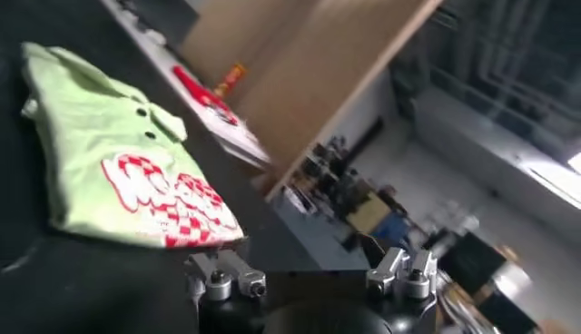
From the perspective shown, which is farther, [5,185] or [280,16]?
[280,16]

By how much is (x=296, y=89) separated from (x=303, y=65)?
12.8 cm

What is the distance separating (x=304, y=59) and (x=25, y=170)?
148.5cm

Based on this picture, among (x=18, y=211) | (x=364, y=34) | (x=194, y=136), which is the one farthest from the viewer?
(x=364, y=34)

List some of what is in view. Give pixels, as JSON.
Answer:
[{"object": "shirt", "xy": [100, 154]}]

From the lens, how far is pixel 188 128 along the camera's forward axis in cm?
56.8

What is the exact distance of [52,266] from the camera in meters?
0.18

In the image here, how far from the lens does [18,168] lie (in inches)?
8.74

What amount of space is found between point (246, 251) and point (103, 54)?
49.0 centimetres

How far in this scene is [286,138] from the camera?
1.57 meters

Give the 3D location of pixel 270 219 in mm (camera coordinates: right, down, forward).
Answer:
(-36, 77, 496)

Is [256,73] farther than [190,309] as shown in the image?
Yes

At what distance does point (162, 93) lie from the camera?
2.104 ft

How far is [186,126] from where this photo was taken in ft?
1.89

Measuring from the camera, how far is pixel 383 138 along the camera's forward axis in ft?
21.49

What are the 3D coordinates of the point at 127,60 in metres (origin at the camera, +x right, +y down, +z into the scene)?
(-0.363, -0.246, 0.653)

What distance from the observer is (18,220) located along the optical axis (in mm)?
189

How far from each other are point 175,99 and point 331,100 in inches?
39.12
